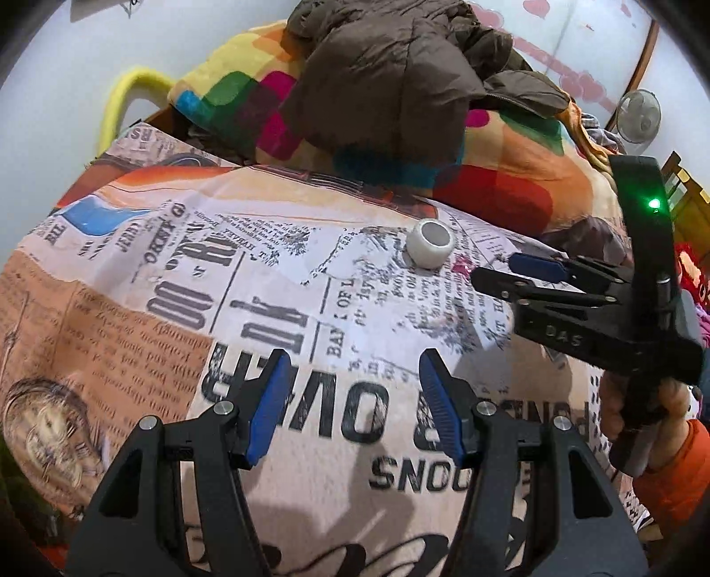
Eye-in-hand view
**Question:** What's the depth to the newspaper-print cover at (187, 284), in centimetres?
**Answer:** 18.5

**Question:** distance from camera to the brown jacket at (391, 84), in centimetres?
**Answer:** 18.7

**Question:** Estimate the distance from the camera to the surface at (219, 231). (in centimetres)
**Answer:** 21.5

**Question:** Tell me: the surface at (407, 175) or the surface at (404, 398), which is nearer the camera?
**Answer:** surface at (404, 398)

